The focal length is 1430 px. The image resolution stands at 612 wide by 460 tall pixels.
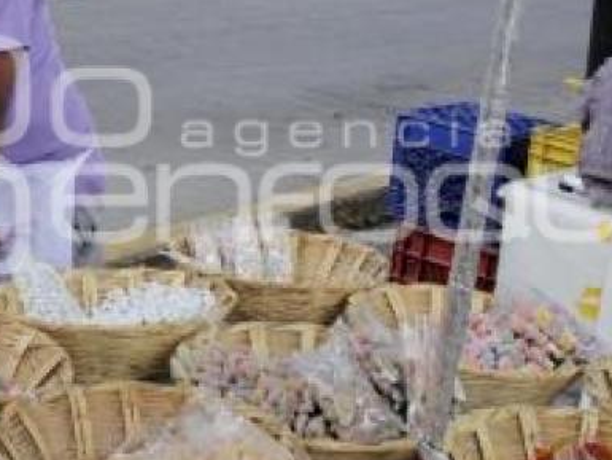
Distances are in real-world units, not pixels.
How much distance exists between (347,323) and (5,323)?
0.66 m

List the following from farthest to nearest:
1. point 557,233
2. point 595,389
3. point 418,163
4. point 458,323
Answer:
1. point 418,163
2. point 557,233
3. point 595,389
4. point 458,323

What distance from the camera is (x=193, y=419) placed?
7.22 feet

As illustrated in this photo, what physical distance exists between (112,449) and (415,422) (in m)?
0.49

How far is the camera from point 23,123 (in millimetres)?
3109

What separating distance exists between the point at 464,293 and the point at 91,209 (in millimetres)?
1381

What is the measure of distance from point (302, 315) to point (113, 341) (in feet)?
1.62

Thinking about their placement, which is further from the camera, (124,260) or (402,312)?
(124,260)

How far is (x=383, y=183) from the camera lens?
19.8 ft

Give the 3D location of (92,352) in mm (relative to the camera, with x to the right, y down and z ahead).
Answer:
(-378, 217, 2546)

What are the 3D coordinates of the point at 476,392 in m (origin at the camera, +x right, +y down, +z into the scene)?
(0.30, 0.29, 2.60)

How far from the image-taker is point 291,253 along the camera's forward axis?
3.19 meters

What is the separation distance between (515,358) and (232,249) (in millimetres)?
707

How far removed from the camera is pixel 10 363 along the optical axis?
244 centimetres

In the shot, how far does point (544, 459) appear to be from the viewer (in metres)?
2.29

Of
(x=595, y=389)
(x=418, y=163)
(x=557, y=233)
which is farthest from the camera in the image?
(x=418, y=163)

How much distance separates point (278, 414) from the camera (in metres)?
2.37

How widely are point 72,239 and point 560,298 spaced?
1095mm

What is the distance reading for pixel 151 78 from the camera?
24.6 feet

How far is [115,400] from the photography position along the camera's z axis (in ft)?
7.62

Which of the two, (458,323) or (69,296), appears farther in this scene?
(69,296)

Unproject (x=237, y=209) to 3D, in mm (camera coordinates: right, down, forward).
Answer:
(-273, -82, 5720)

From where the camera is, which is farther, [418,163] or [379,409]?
[418,163]
